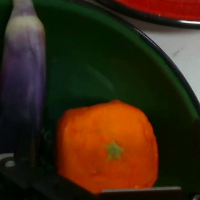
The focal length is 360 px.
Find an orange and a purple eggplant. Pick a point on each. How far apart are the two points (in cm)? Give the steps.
Orange: at (107, 141), depth ≈ 17.2 cm
Purple eggplant: at (21, 79), depth ≈ 18.9 cm
Difference in the image plane ≈ 5.2 cm
Depth difference = 18.9 - 17.2 = 1.7 cm
Total distance = sqrt(difference in the image plane^2 + depth difference^2) = sqrt(5.2^2 + 1.7^2) = 5.5 cm
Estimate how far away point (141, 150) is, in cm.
17.2
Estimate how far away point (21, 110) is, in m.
0.189
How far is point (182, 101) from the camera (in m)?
0.201
